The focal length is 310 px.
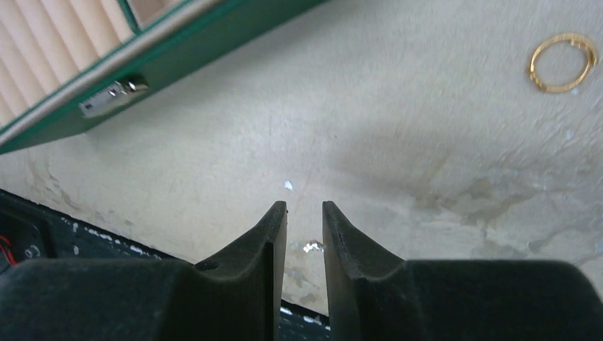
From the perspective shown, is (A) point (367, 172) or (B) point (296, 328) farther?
(B) point (296, 328)

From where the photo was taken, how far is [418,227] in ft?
0.566

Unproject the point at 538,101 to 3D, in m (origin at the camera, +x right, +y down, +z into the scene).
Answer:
(0.099, -0.032, 0.131)

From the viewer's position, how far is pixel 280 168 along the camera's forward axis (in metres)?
0.190

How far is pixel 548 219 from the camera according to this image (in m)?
0.147

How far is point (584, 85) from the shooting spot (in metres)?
0.124

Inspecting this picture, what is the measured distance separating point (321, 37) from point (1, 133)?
0.186 m

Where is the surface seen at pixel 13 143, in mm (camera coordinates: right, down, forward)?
(-172, -19, 179)

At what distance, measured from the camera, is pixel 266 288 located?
8.0cm

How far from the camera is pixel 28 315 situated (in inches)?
1.21

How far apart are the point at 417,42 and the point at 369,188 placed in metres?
0.077

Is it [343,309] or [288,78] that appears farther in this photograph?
[288,78]

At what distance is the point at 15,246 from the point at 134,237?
0.552 ft

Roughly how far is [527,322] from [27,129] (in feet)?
0.741

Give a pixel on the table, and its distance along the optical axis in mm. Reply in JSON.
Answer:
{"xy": [427, 128], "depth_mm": 151}

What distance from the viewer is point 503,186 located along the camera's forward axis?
0.149 m

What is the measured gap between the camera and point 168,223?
0.246m

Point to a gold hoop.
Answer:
(562, 62)

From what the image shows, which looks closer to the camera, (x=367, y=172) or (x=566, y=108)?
(x=566, y=108)
